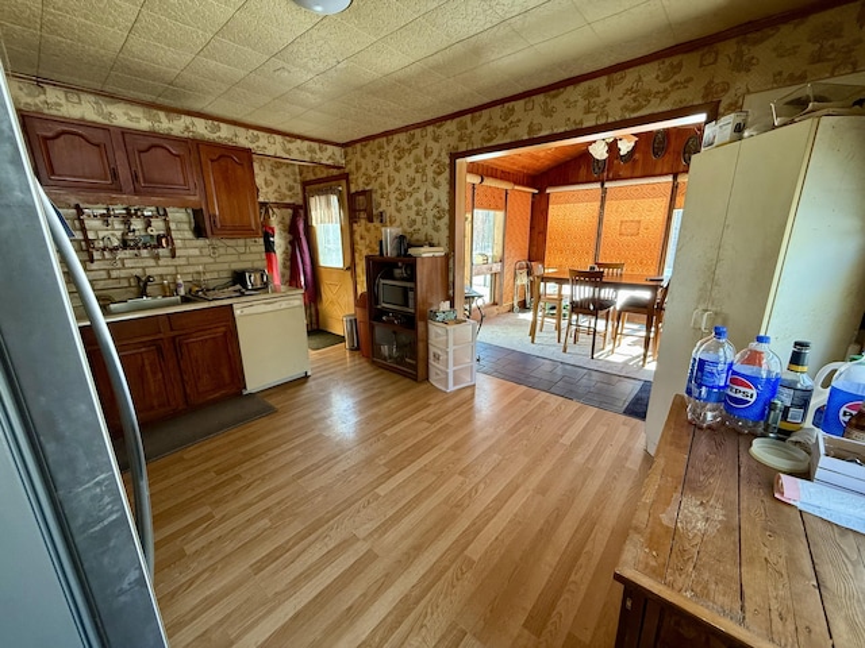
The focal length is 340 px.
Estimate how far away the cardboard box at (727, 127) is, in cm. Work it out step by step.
Edges: (701, 148), (748, 112)
Actual size ≈ 29.6 cm
Apparent size = √((748 − 701)² + (148 − 112)²) = 59 px
Distance from the camera = focal length × actual size / apparent size = 340 × 29.6 / 59 = 170.6 cm
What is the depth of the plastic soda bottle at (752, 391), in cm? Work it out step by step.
Edges: (766, 335), (740, 432)
Actual size ≈ 33.6 cm
Apparent size = √((766 − 740)² + (432 − 335)²) = 100 px
Distance from the camera = focal length × actual size / apparent size = 340 × 33.6 / 100 = 114.2 cm
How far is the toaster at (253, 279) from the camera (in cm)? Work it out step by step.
Edges: (232, 279), (268, 279)
Actual size ≈ 36.7 cm
Apparent size = 268 − 232 = 36 px
Distance from the camera = focal length × actual size / apparent size = 340 × 36.7 / 36 = 346.6 cm
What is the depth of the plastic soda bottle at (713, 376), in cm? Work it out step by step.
Edges: (720, 325), (699, 426)
Actual size ≈ 37.4 cm
Apparent size = √((720 − 699)² + (426 − 325)²) = 103 px
Distance from the camera = focal length × actual size / apparent size = 340 × 37.4 / 103 = 123.5 cm
